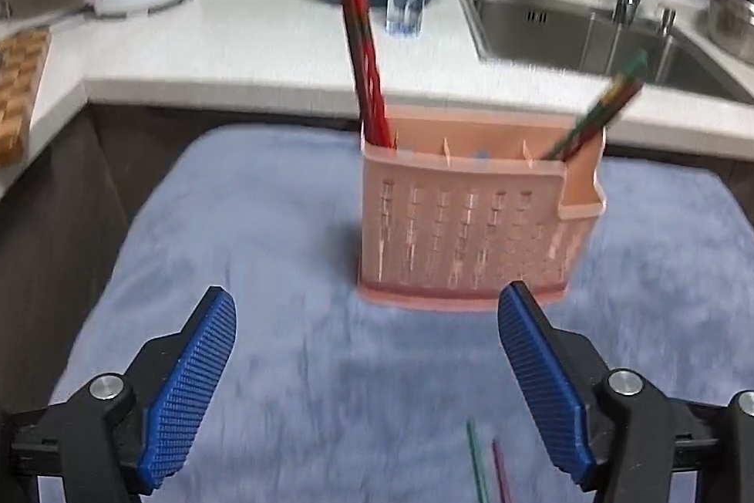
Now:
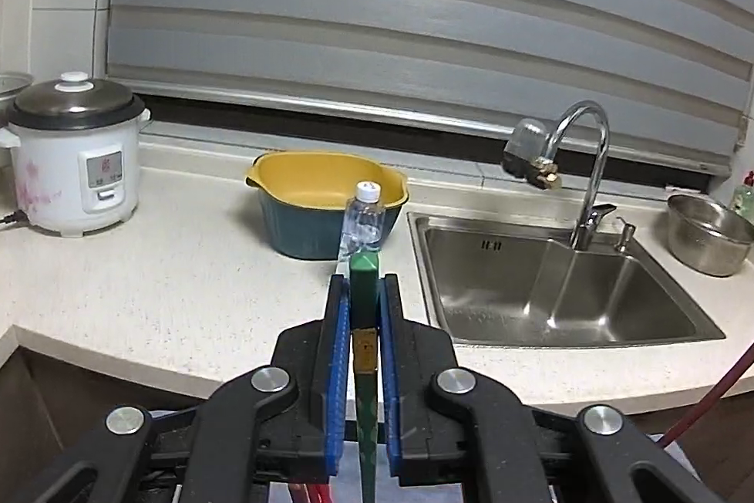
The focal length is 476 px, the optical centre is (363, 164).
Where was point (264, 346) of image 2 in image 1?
[322, 65]
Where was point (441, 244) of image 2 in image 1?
[489, 13]
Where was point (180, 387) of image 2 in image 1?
[240, 99]
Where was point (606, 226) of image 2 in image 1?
[647, 11]
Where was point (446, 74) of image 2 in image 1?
out of view
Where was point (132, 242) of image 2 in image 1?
[194, 13]
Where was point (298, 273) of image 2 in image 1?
hidden
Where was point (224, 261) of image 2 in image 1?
[283, 15]
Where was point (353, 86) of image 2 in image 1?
out of view
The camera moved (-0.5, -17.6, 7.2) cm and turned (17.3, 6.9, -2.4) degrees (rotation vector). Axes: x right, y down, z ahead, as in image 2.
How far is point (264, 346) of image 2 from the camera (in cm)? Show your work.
In image 1: (322, 65)
Lens distortion: too large to triangulate
Estimated depth ≈ 55.8 cm
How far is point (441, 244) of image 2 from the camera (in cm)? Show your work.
In image 1: (489, 13)
Lens distortion: too large to triangulate
Estimated depth ≈ 98.3 cm
